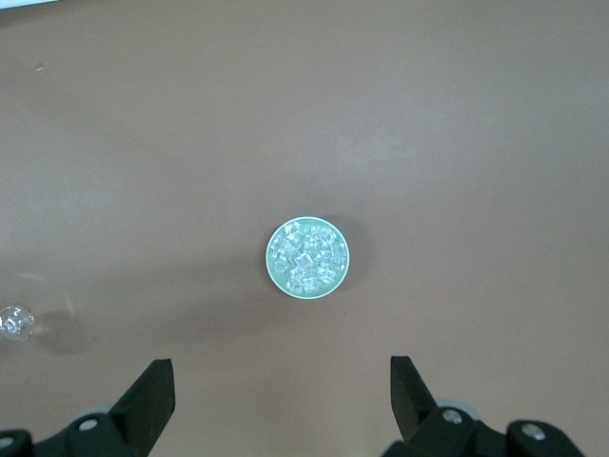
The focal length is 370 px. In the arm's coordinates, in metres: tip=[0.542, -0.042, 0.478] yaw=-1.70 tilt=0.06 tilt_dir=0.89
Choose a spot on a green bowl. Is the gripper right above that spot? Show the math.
Green bowl: pixel (307, 249)
Spot straight below the gripper: (311, 243)
Gap right in the image: about -0.007 m
Gap up in the image: about -0.010 m
Image right, in the arm's axes = (cos(yaw), sin(yaw)) = (cos(-1.70), sin(-1.70)) = (-0.129, -0.992)
Image up, in the arm's axes = (-sin(yaw), cos(yaw)) = (0.992, -0.129)
Move = gap right * image right + gap up * image up = -0.007 * (-0.129, -0.992) + (-0.010) * (0.992, -0.129) = (-0.009, 0.008) m
Target = tip + move = (0.542, -0.042) + (-0.009, 0.008) = (0.533, -0.034) m
Length of the move = sqrt((-0.009)^2 + 0.008^2) = 0.012 m
Lined up (within 0.02 m)? 0.012 < 0.02, so yes
